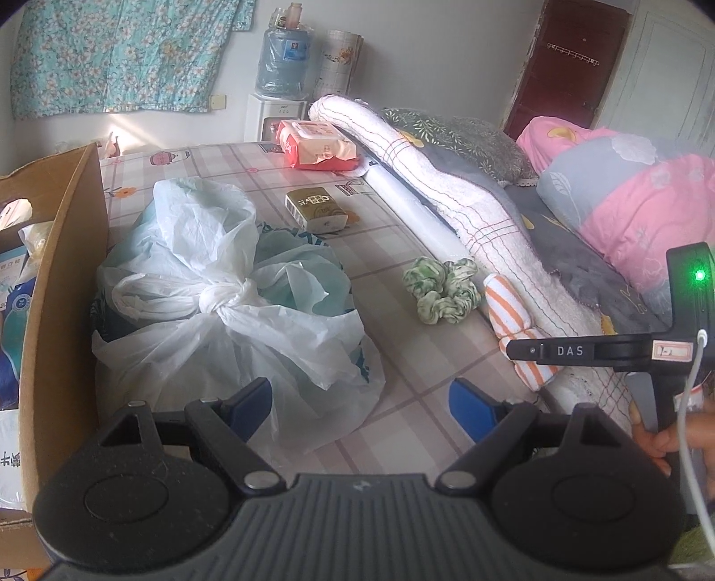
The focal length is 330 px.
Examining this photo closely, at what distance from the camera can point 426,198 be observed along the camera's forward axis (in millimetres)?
476

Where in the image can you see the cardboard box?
(63, 286)

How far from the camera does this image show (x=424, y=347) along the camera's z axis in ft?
1.005

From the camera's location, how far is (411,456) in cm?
22.7

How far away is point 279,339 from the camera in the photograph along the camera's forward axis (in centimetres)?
17.0

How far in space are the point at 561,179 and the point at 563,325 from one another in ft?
1.226

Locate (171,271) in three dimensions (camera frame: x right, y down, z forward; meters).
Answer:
(-0.111, -0.019, 0.172)

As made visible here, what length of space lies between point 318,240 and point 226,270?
0.095 metres

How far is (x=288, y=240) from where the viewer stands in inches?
9.28

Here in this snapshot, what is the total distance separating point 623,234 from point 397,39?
194.3 cm

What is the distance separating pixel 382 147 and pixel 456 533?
1.834 feet

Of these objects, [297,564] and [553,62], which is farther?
[553,62]

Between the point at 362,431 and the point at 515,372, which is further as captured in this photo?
the point at 515,372

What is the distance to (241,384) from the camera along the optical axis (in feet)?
0.579

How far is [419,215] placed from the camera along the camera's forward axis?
18.19 inches

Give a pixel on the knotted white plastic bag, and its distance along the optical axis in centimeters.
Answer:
[233,309], 16.9 centimeters

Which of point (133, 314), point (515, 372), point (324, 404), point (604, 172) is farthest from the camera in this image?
point (604, 172)

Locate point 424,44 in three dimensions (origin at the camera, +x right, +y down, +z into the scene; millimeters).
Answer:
(423, -1728, 1693)

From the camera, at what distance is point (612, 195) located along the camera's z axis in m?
0.440
